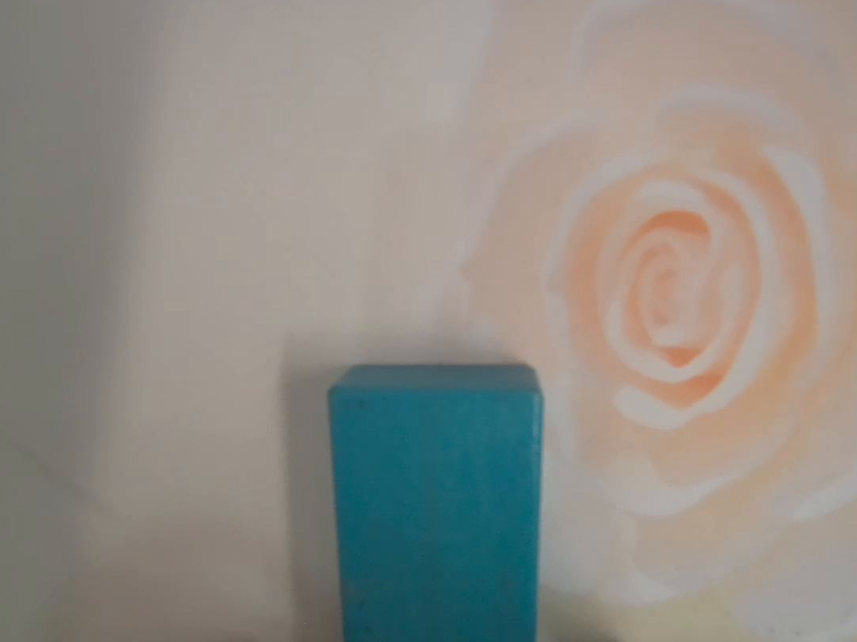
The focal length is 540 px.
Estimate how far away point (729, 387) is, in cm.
8.5
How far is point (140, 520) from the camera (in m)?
0.093
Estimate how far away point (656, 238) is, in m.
0.080
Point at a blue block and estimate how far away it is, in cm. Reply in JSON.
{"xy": [434, 431], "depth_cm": 7.6}
